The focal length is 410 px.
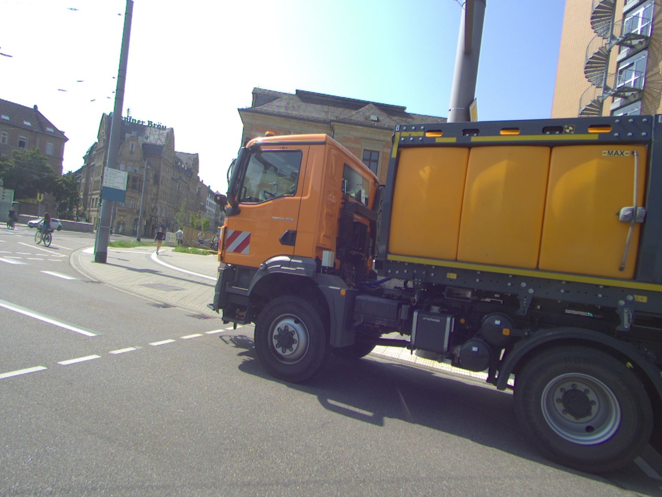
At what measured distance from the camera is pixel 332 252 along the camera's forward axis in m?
5.28

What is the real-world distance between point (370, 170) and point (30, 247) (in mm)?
20235

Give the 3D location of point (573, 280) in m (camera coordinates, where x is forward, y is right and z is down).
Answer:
(3.77, 2.19, 0.28)

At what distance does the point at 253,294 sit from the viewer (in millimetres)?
5242

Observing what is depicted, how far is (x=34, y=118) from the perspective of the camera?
72274 millimetres

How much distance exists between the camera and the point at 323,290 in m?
5.44

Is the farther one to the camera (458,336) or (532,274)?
(458,336)

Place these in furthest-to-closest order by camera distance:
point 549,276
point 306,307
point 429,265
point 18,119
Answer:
1. point 18,119
2. point 306,307
3. point 429,265
4. point 549,276

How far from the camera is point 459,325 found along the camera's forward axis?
4.38m

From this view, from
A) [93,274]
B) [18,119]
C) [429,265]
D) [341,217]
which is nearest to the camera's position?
[429,265]

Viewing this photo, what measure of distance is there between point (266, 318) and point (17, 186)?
73.5 m

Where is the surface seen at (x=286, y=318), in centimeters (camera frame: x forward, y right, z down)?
(509, -56, 84)

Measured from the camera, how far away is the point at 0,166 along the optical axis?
60.5 metres

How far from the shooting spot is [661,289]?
3506 millimetres

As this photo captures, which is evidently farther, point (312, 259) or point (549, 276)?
point (312, 259)

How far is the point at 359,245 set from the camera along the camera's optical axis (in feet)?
17.8

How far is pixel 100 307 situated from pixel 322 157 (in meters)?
5.87

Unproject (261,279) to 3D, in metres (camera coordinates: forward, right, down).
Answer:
(5.34, -0.92, 0.40)

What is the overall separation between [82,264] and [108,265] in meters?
0.90

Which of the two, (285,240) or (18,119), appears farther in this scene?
(18,119)

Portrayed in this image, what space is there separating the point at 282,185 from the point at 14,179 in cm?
7418

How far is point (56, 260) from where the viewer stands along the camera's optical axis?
1539 cm

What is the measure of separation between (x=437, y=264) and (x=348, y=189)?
170 centimetres
